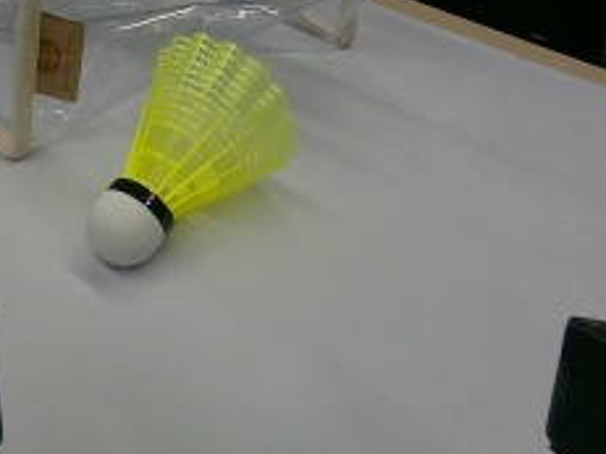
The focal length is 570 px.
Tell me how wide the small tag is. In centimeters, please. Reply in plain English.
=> The small tag: about 1.7 centimeters.
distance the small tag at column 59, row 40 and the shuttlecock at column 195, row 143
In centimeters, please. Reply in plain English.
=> Just about 7.7 centimeters.
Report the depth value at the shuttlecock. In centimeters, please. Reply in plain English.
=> Looks like 19.7 centimeters.
